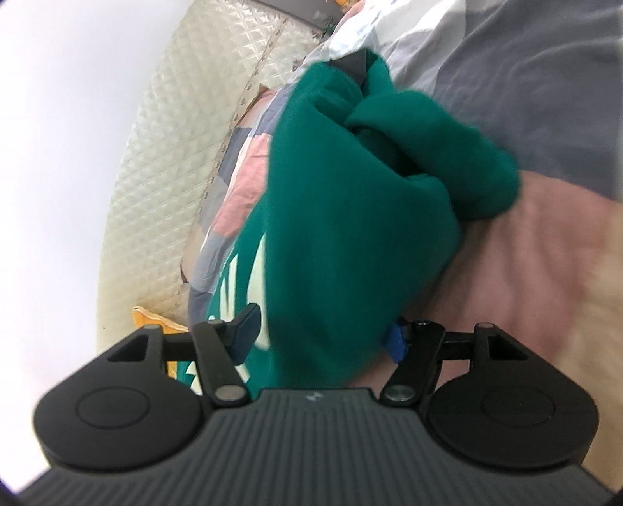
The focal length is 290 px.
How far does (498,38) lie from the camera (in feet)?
0.56

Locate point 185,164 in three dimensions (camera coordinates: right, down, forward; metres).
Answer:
(-0.434, -0.250, 0.858)

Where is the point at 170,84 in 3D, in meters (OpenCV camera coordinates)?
(-0.486, -0.516, 0.765)

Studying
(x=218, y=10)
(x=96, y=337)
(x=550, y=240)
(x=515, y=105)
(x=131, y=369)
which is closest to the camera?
(x=131, y=369)

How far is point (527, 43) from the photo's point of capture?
14.2cm

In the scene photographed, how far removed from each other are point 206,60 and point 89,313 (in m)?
1.17

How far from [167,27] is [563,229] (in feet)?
3.91

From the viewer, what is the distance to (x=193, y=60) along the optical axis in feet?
2.47

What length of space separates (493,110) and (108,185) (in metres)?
1.15

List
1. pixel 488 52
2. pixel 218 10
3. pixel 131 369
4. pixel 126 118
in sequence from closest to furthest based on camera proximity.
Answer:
pixel 131 369
pixel 488 52
pixel 218 10
pixel 126 118

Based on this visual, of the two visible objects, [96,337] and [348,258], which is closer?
[348,258]

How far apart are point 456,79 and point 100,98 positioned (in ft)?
3.74

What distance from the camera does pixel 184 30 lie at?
0.71m

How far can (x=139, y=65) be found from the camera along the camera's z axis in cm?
75.1

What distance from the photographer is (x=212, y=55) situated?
760 mm

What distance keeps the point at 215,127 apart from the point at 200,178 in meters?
0.17

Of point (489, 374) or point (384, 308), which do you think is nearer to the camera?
point (489, 374)

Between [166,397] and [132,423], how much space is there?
1.1 centimetres

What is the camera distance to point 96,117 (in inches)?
30.24

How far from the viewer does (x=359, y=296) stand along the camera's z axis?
0.430 ft

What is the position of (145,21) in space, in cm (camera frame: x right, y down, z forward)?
(-64.0, -81.2, 68.9)

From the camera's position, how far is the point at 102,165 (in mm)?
832

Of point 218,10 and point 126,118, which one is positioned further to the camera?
point 126,118
